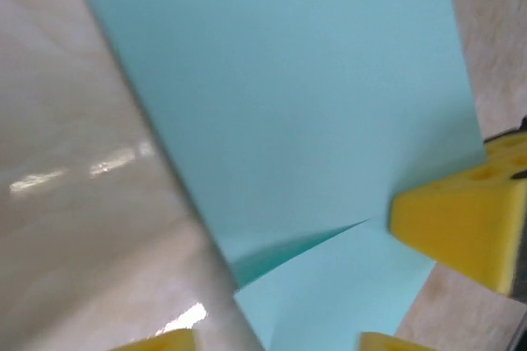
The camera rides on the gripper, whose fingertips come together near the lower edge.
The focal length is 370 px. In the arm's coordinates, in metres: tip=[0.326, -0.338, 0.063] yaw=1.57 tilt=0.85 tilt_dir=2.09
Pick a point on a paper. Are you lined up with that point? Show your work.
Paper: at (300, 103)
Spot straight below the gripper: (181, 304)
Gap right in the image ≈ 0.027 m
Gap up in the image ≈ 0.068 m
Image right, in the arm's axes = (cos(yaw), sin(yaw)) = (cos(1.57), sin(1.57)) = (0.001, 1.000)
Image up, in the arm's axes = (-sin(yaw), cos(yaw)) = (-1.000, 0.001)
Move = gap right * image right + gap up * image up = 0.027 * (0.001, 1.000) + 0.068 * (-1.000, 0.001) = (-0.068, 0.027) m
New position = tip + move = (0.326, -0.338) + (-0.068, 0.027) = (0.258, -0.311) m
Length of the move = sqrt((-0.068)^2 + 0.027^2) = 0.073 m
Lined up (within 0.02 m)? 0.073 >= 0.02, so no
